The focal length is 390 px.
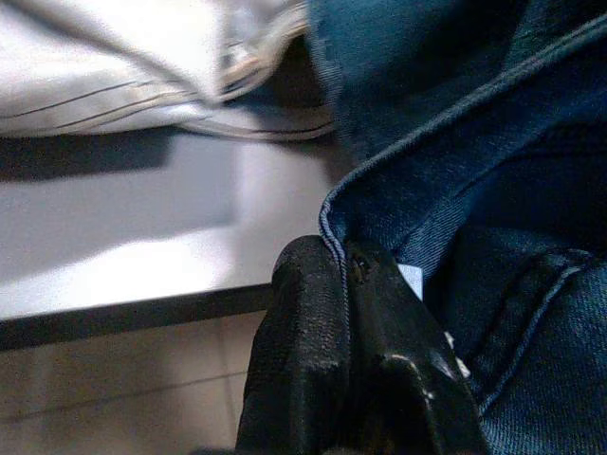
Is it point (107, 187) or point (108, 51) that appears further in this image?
point (107, 187)

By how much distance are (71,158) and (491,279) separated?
15.9cm

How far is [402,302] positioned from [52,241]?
0.404 feet

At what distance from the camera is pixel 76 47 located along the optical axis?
109mm

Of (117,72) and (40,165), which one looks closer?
(117,72)

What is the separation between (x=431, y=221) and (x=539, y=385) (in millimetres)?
45

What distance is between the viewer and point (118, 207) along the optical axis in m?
0.145

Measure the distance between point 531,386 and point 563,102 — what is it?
6.1cm

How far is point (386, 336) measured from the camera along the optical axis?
61 mm

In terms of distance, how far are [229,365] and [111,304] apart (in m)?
0.770

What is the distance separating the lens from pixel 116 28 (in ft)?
0.362

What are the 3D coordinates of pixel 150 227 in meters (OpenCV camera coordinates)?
(-0.058, 0.001, 0.142)

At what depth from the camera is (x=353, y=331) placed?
66mm

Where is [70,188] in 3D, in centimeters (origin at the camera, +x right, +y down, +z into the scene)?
(-9.0, -1.4, 14.5)

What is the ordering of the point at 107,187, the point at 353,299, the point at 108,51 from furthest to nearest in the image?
the point at 107,187 > the point at 108,51 > the point at 353,299

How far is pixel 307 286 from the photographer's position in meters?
0.067

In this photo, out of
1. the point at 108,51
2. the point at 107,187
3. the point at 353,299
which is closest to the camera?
the point at 353,299

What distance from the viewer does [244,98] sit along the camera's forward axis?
186mm

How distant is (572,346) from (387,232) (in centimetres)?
4.6

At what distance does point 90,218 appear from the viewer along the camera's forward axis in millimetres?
140

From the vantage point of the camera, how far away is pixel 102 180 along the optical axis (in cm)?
15.0

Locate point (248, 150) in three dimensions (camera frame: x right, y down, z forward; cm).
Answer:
(-2.7, -3.4, 17.4)

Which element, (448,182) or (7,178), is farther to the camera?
(7,178)
